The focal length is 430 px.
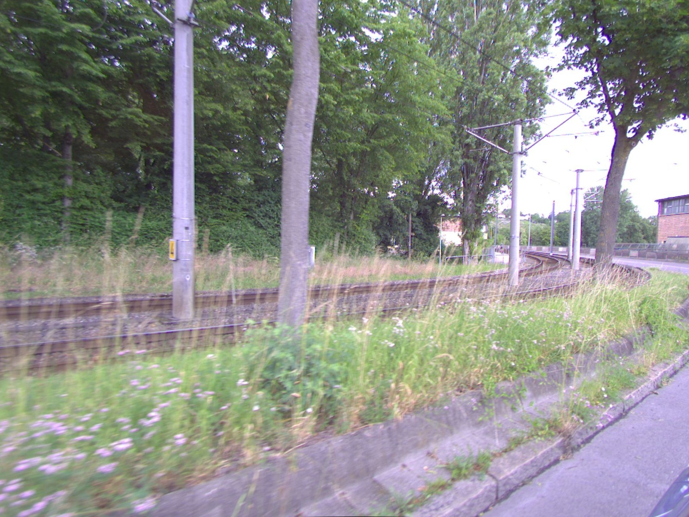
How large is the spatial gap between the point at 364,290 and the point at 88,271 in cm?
862

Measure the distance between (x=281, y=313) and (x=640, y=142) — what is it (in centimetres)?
812

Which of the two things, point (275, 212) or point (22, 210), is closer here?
point (22, 210)

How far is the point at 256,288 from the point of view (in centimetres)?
1384

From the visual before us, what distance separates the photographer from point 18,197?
1381 centimetres

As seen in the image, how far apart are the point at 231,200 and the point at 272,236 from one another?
2504 millimetres

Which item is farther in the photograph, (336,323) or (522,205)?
(522,205)

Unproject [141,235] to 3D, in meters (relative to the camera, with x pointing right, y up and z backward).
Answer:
(-7.44, 0.82, -15.91)

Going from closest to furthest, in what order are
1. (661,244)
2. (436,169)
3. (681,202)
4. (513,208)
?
(513,208)
(436,169)
(661,244)
(681,202)

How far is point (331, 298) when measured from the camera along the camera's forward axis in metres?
11.4

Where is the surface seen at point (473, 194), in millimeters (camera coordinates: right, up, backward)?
(10264, 4870, -33702)

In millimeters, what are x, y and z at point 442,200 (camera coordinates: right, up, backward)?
(8415, 4748, -36239)

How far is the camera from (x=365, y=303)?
426 inches

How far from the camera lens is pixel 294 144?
376 centimetres

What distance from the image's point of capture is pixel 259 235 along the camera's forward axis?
1933cm

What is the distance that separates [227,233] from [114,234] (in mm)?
4281

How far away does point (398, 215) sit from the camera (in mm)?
32084

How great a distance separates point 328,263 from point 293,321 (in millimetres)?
10739

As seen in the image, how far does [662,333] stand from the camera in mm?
6041

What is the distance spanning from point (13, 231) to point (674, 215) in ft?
253

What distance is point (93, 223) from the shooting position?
49.0ft

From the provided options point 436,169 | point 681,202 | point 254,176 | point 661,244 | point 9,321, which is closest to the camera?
point 9,321

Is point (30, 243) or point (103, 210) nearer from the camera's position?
point (30, 243)
